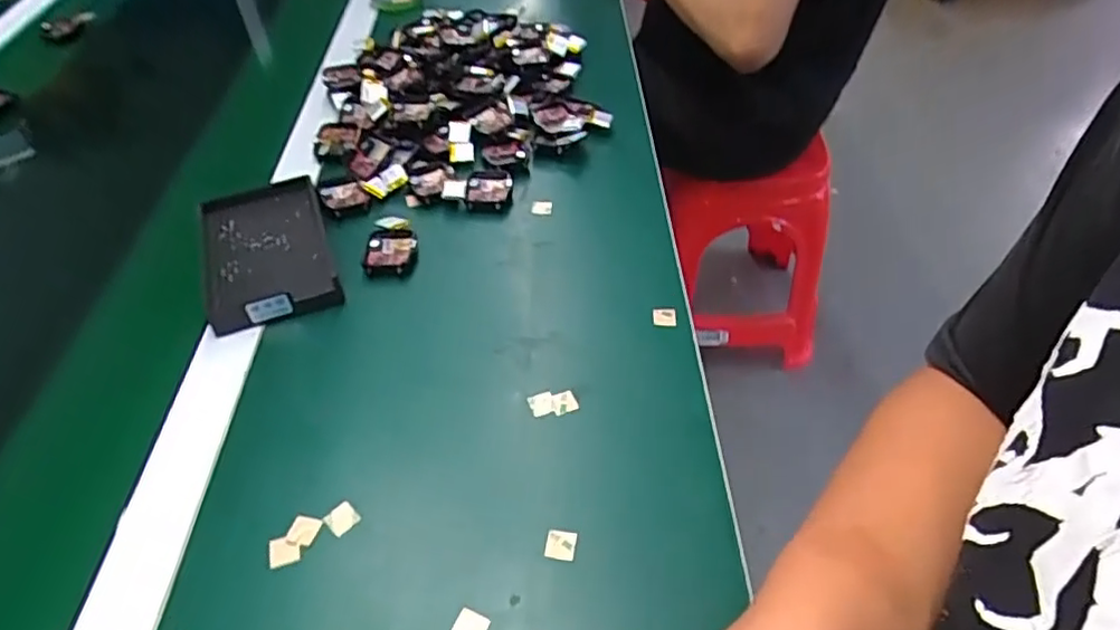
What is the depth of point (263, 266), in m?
0.512
